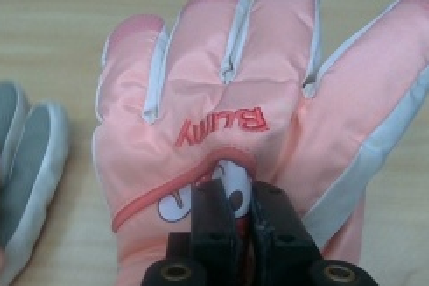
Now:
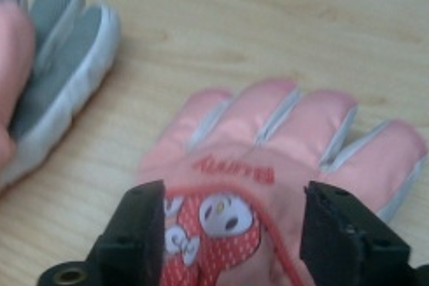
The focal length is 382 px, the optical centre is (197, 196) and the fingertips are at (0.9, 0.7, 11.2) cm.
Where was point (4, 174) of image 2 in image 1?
out of view
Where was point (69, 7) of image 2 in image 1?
[15, 113]
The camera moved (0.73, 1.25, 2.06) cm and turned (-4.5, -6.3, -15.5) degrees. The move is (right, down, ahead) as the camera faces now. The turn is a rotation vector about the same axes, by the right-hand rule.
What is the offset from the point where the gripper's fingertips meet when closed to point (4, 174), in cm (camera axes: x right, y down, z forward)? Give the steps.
Match in image 1: out of view, so can't triangulate
Depth ≈ 16.9 cm
Right of the camera = (x − centre x) × depth / focal length = (4 − 197) × 16.9 / 382 = -8.5 cm
Down from the camera = (y − centre y) × depth / focal length = (174 − 196) × 16.9 / 382 = -1.0 cm
Offset = (right, down, depth) − fingertips = (-8.5, -1.0, 16.9) − (0.9, 0.7, 11.2) = (-9.4, -1.7, 5.7) cm
Is that point where the fingertips would close? no
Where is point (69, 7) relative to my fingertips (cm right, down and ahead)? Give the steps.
Match in image 1: (15, 113)
Lens distortion: small
Corrected for the turn = (15, 113) rotated by (4.5, 6.3, 15.5) degrees = (92, 46)
Parallax in y = 46 − 7 = 39 px
Pixels from centre = 46 − 196 = -150 px
Depth = (focal length × move down − pixels from centre × move ahead) / parallax = (382 × 1.25 − (-150) × 2.06) / 39 = (477.5 − (-309)) / 39 = 786.5 / 39 = 20.2 cm
Right of the camera = (x − centre x) × depth / focal length = (69 − 197) × 20.2 / 382 = -6.8 cm
Down from the camera = (y − centre y) × depth / focal length = (7 − 196) × 20.2 / 382 = -10.0 cm
Offset = (right, down, depth) − fingertips = (-6.8, -10.0, 20.2) − (0.9, 0.7, 11.2) = (-7.7, -10.7, 9.0) cm
Is that point where the fingertips would close? no
